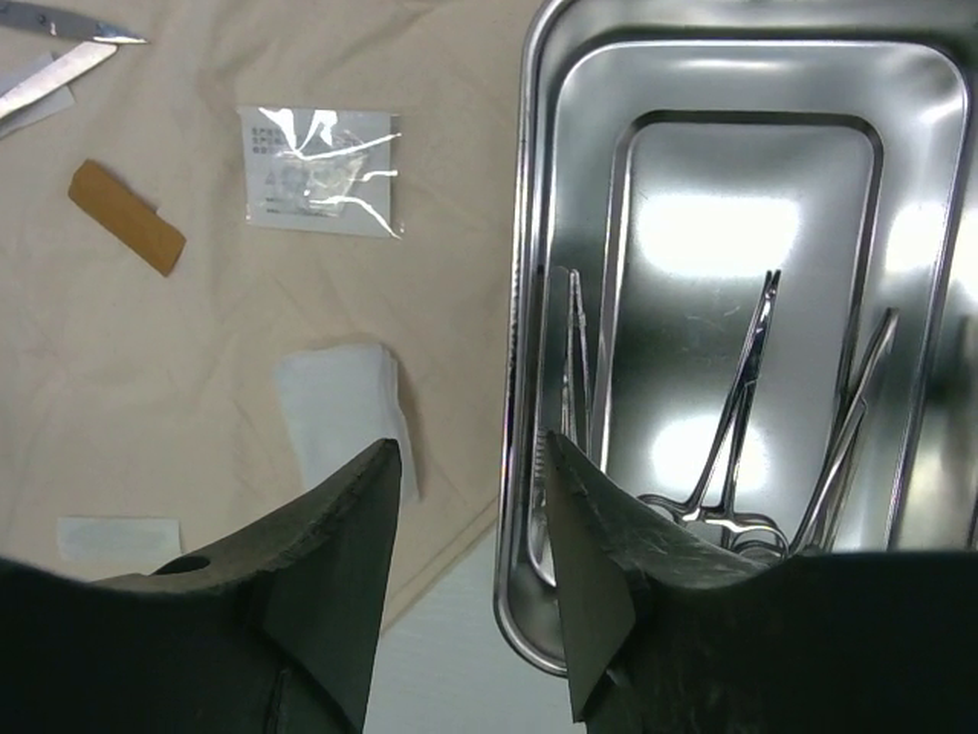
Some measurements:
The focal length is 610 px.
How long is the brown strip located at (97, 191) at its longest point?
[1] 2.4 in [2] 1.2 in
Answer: 1
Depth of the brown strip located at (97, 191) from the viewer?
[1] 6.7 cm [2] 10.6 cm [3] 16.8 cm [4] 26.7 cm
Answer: 4
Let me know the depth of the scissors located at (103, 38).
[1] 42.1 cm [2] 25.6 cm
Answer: 2
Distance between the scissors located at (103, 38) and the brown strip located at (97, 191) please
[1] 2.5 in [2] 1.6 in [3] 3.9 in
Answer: 1
